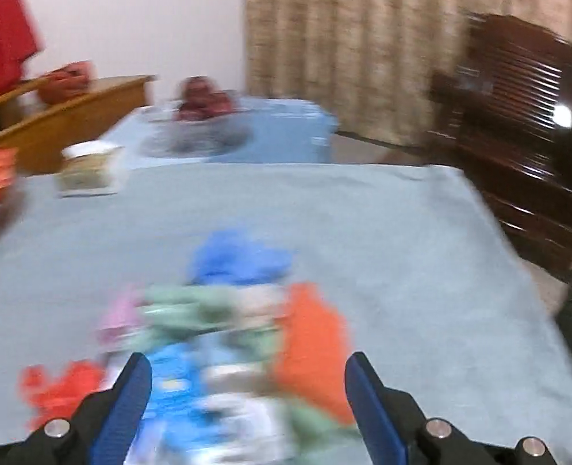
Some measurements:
The distance from the camera to the spot at x=283, y=312 is 275mm.
The estimated depth of the trash @ x=212, y=356 from the camera is 259mm.
In the comparison between the spot at x=45, y=384 and the spot at x=17, y=126, the closer to the camera is the spot at x=45, y=384.
The spot at x=320, y=45 lies at roughly 2146mm from the camera.
The picture puts the spot at x=460, y=85 at a depth of 1176mm.
The spot at x=436, y=180 is at a depth of 563mm.
